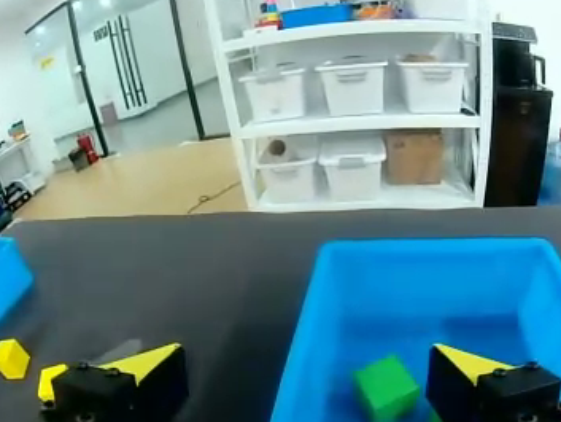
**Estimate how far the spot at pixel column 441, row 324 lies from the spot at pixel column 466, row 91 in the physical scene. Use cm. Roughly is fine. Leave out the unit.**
146

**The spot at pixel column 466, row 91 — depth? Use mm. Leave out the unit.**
1313

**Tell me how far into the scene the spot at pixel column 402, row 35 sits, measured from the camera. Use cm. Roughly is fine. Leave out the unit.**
148

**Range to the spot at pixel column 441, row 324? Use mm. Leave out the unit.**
224

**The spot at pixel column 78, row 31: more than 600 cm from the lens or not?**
Nope

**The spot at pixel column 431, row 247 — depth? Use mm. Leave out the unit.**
211

